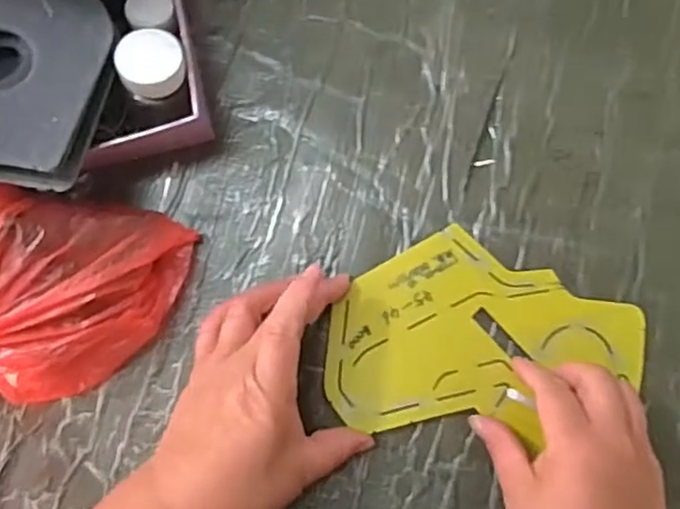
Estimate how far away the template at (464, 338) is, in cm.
39.5
